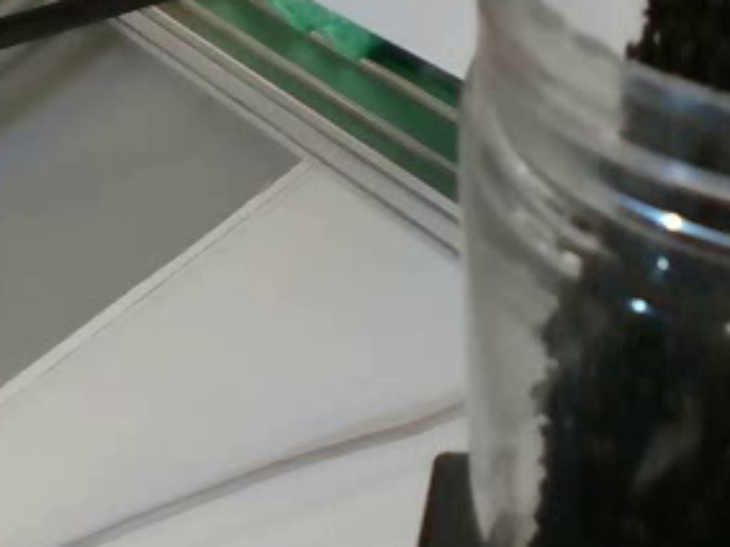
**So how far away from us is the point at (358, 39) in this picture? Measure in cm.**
87.5

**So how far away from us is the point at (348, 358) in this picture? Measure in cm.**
84.7

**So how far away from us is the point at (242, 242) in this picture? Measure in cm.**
94.2

